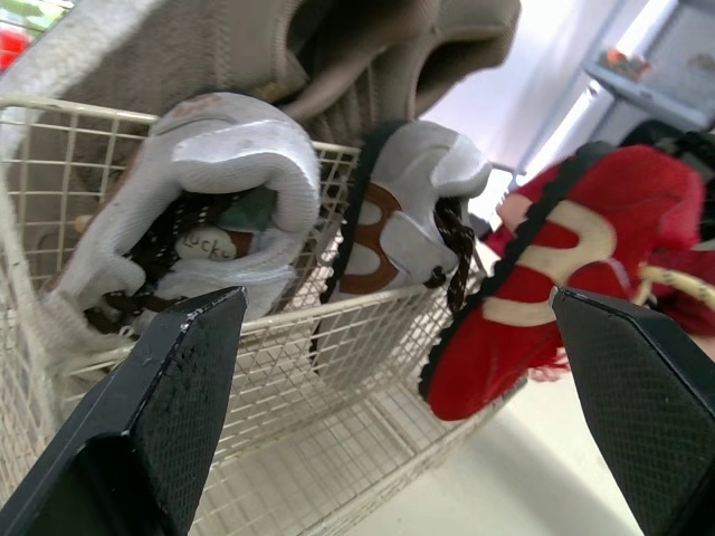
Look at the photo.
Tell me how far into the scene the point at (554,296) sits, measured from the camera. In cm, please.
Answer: 10.5 cm
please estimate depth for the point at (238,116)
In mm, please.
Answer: 137 mm
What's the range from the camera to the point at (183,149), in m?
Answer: 0.126 m
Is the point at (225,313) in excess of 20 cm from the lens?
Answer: Nope
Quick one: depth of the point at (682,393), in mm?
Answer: 62 mm
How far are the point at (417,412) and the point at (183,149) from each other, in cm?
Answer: 29.0 cm
